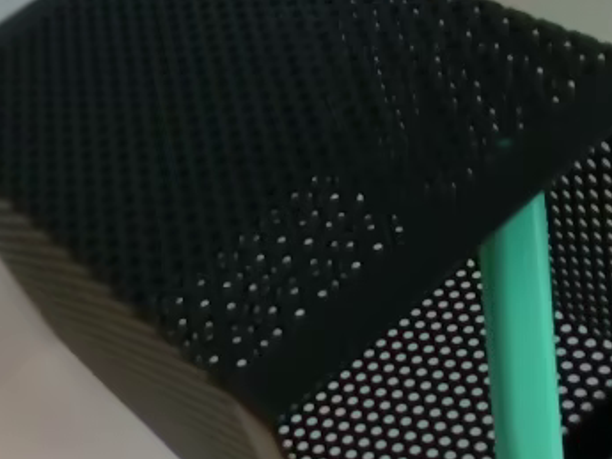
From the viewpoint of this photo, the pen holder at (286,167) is 0.15 m away.
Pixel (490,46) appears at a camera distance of 0.15 m.
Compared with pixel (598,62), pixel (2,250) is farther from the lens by 0.06 m.
